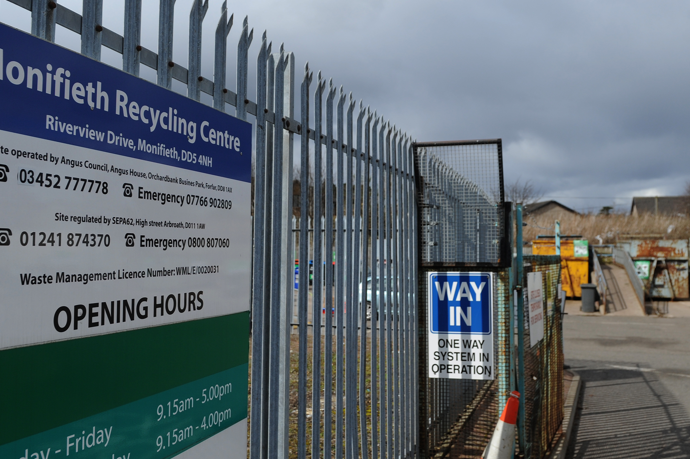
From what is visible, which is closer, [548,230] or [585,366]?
[585,366]

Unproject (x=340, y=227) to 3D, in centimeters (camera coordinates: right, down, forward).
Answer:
(-2, -1, 317)

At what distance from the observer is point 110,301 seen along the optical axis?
64.7 inches

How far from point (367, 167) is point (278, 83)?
3.91ft

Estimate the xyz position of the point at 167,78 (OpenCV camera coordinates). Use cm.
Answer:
(-60, -51, 191)

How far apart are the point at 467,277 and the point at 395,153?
3.94 ft

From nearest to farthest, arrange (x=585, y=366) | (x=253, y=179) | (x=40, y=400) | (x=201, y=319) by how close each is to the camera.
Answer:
(x=40, y=400)
(x=201, y=319)
(x=253, y=179)
(x=585, y=366)

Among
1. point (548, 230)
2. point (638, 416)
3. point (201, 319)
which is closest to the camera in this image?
point (201, 319)

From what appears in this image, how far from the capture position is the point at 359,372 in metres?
3.64

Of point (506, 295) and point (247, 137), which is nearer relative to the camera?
point (247, 137)

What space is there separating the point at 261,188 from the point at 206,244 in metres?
0.45

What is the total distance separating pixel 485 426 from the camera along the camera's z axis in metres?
5.27

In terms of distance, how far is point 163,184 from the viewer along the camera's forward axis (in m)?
1.83

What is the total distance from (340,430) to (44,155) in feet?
7.55

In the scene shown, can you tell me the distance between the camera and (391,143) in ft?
13.6

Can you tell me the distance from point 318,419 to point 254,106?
1.62 metres

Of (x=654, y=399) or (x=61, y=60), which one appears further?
(x=654, y=399)

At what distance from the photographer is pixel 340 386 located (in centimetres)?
324

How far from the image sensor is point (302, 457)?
109 inches

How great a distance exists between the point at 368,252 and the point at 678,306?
67.7 feet

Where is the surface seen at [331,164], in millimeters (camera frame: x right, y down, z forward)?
(-72, -356, 3080)

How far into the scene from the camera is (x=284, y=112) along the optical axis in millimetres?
2676

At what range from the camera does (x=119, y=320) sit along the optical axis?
1.68m
